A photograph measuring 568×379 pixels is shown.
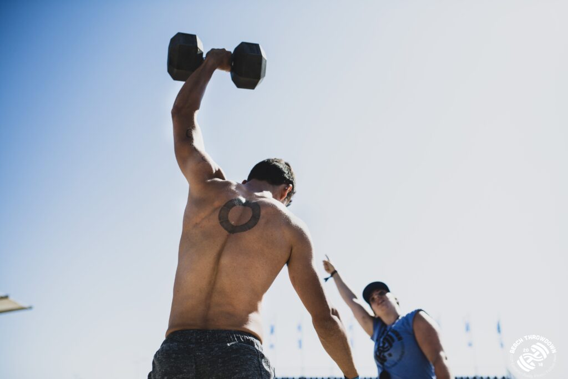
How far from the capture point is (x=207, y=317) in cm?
164

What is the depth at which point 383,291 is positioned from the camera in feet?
12.4

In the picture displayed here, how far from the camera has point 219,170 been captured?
6.91 ft

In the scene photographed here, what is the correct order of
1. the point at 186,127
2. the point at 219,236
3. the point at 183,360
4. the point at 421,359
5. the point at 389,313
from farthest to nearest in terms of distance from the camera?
1. the point at 389,313
2. the point at 421,359
3. the point at 186,127
4. the point at 219,236
5. the point at 183,360

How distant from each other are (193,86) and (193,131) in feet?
1.29

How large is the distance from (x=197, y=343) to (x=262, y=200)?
2.36ft

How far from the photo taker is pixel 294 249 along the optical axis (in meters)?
1.90

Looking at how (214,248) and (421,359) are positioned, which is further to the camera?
(421,359)

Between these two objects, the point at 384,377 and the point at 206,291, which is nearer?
the point at 206,291

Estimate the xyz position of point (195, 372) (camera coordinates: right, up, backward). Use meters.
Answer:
(-0.31, -0.64, -1.52)

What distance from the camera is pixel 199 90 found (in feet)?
8.03

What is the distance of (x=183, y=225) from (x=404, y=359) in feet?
6.92

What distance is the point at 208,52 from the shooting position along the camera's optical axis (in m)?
2.89

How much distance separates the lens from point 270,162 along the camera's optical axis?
7.55 feet

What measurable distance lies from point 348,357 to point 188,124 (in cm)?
135

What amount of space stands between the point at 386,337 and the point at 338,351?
1.83 metres

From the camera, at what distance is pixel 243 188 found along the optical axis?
6.85ft

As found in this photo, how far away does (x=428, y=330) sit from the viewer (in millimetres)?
3133

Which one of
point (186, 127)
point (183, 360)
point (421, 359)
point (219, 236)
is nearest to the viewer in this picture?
point (183, 360)

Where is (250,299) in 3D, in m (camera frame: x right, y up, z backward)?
(-0.13, -0.44, -1.73)

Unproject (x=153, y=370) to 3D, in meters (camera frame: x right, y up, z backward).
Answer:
(-0.48, -0.66, -1.59)

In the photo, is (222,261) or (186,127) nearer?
(222,261)

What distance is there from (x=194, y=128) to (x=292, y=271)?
35.1 inches
